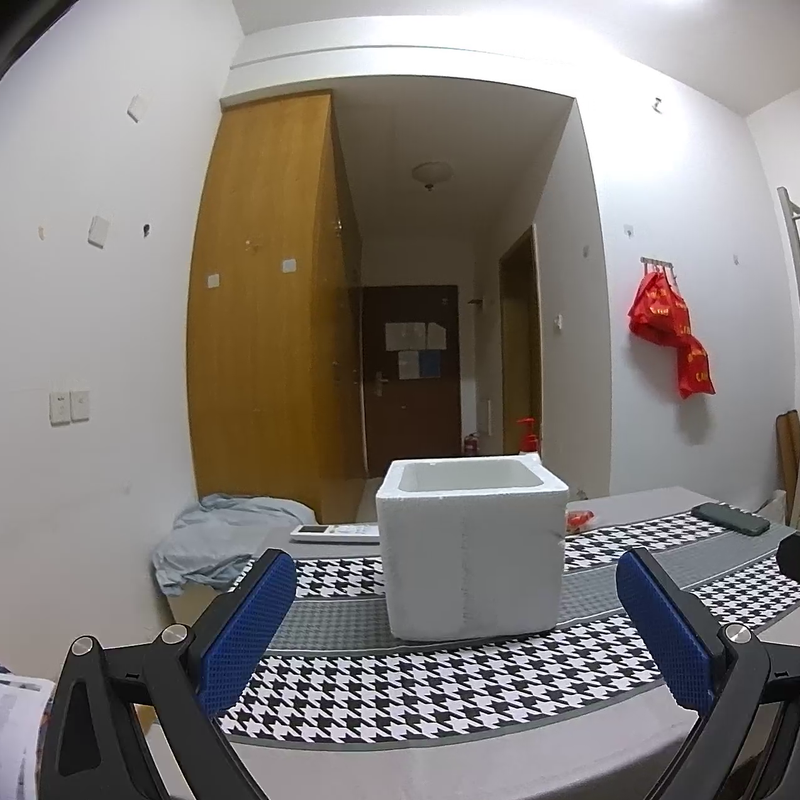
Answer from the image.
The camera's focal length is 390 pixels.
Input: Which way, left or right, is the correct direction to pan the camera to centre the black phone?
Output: Right
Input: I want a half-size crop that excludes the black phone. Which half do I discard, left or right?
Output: Right
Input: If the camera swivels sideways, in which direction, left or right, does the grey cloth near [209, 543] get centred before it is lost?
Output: Left
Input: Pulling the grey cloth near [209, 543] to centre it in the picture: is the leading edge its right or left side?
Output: Right
